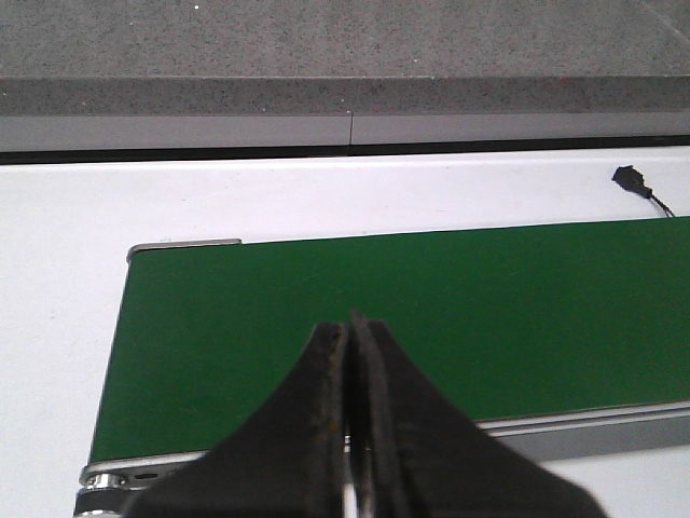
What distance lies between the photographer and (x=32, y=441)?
34.9cm

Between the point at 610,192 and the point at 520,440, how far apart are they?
32.9 centimetres

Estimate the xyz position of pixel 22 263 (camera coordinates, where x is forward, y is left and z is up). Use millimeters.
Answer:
(449, 273, -24)

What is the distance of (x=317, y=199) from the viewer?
1.728 ft

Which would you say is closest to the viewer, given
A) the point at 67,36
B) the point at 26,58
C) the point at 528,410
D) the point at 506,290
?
the point at 528,410

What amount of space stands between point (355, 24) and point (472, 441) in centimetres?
57.5

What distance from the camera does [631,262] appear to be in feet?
1.275

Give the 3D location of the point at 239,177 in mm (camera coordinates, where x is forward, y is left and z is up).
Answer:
(543, 109, 59)

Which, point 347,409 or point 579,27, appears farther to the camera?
point 579,27

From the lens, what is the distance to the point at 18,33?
1.740 ft

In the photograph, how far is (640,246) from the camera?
0.400m

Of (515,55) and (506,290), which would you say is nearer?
(506,290)

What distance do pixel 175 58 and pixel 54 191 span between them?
173 millimetres

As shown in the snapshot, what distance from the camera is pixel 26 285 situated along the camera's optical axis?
43.4 centimetres

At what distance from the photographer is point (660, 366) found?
329 millimetres

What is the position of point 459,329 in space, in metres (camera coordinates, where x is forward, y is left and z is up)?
(0.342, -0.074, -0.061)

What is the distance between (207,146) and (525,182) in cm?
33.7

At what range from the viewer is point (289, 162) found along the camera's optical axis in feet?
1.854

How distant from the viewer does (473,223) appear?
0.511 meters

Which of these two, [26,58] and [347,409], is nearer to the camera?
[347,409]

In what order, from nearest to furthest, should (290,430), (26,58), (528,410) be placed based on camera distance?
(290,430) < (528,410) < (26,58)

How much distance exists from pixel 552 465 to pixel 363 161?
0.340 metres

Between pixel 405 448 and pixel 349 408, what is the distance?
0.147 ft
